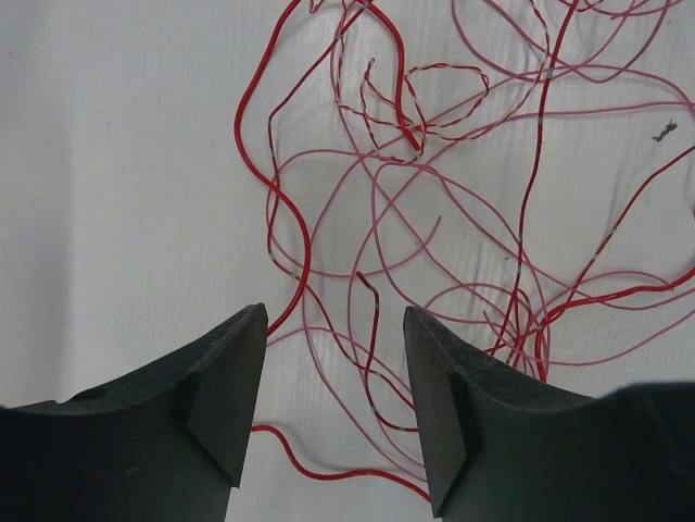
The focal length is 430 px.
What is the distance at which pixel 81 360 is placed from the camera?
225 mm

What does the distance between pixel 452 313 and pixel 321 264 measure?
0.227 ft

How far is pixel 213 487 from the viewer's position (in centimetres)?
9.5

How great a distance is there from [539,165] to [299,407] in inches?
6.66

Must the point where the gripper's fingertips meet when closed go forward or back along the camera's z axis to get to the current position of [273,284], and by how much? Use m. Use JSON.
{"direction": "forward", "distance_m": 0.065}

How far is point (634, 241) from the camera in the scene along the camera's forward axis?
7.99 inches

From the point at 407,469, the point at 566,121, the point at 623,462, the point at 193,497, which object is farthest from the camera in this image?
the point at 407,469

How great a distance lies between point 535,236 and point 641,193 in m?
0.053

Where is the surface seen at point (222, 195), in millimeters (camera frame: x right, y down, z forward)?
(-63, -35, 209)

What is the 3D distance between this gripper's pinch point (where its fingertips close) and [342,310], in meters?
0.065

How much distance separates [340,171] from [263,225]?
0.152ft

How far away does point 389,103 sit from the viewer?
0.200 metres

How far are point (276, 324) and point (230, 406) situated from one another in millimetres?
109

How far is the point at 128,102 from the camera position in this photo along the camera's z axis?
20.6 centimetres

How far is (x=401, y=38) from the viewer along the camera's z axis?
19.6cm

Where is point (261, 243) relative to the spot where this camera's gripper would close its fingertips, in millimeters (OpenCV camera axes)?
(-39, -28, 62)

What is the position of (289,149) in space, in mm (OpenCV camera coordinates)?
(-30, -57, 205)

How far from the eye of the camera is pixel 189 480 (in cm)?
8.2

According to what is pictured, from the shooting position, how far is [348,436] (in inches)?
8.78

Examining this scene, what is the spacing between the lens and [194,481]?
0.084 metres

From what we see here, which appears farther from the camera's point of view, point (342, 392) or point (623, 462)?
point (342, 392)

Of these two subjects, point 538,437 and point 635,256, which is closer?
point 538,437

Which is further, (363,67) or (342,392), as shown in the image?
(342,392)

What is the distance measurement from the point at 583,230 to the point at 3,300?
0.298m

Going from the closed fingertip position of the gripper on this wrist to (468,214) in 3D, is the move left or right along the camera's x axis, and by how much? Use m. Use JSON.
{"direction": "right", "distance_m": 0.063}

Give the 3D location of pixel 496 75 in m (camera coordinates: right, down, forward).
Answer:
(0.068, -0.089, 0.196)

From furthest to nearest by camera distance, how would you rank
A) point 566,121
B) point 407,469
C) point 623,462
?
1. point 407,469
2. point 566,121
3. point 623,462
